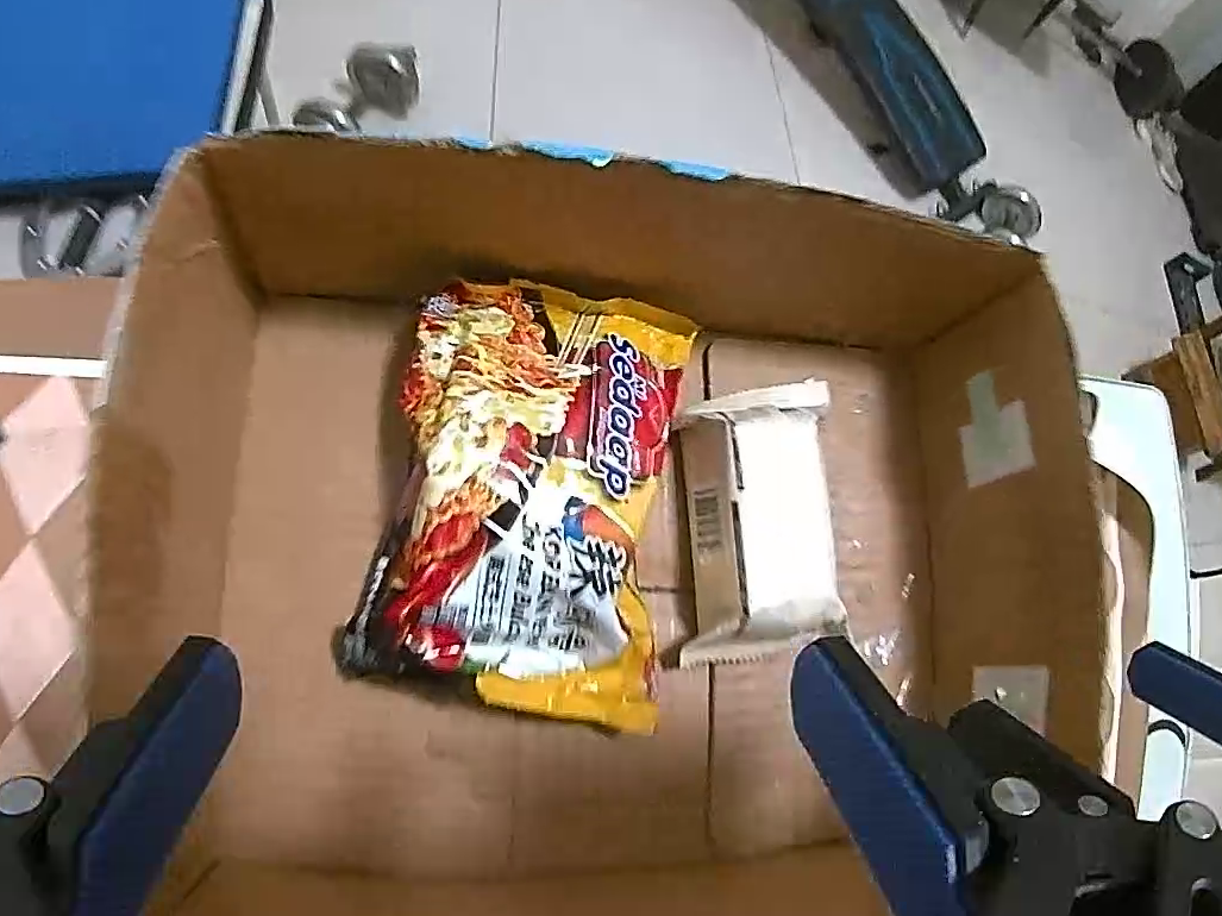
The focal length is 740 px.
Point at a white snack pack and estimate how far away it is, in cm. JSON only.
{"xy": [747, 450], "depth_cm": 25.8}
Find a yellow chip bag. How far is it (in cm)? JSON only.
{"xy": [537, 396], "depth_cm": 25.4}
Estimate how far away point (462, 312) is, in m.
0.260
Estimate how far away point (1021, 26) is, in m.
1.629
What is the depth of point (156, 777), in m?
0.080
